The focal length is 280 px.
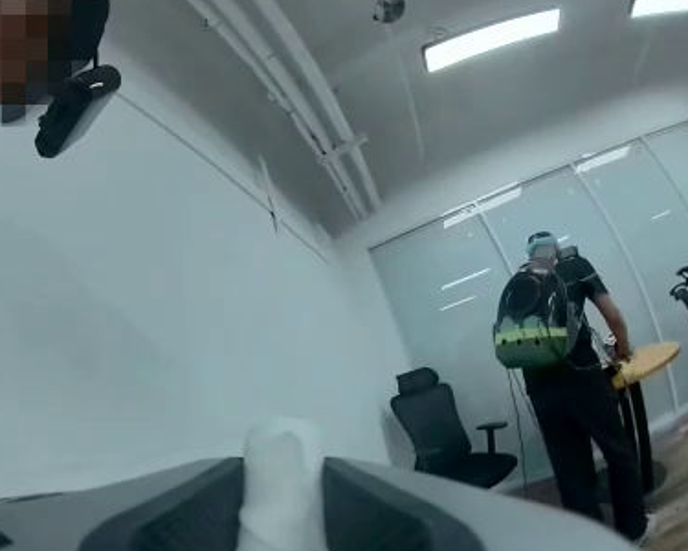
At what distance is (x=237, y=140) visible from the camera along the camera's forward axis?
1524mm

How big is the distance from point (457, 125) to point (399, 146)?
2.081 feet

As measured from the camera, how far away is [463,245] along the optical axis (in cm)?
245.9

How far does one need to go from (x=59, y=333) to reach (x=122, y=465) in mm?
259

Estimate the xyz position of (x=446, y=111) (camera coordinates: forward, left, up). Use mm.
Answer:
(2757, -1098, 1698)

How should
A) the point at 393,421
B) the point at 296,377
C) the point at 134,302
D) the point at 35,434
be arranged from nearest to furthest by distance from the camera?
1. the point at 35,434
2. the point at 134,302
3. the point at 296,377
4. the point at 393,421

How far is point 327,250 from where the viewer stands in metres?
2.435

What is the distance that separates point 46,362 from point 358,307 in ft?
7.768

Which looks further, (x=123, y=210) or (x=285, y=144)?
(x=285, y=144)

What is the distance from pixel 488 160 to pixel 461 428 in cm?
234.5

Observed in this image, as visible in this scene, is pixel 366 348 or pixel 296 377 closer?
pixel 296 377

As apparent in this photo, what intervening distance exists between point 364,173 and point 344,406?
1.788 meters

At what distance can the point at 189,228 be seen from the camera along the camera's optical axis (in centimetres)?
79.0

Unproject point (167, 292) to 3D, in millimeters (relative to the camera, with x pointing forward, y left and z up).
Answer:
(593, 430, -32)

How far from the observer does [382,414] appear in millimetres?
2049

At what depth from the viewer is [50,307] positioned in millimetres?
309

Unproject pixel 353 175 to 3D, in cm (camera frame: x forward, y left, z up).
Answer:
(238.4, -9.3, 85.3)

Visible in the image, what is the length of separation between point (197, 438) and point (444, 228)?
252.8cm

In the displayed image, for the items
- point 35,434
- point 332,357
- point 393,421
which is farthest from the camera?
point 393,421

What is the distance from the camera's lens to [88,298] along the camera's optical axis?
388 mm

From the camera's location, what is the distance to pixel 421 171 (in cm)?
275.0

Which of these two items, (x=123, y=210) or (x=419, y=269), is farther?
(x=419, y=269)

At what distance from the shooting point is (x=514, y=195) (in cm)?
241.8
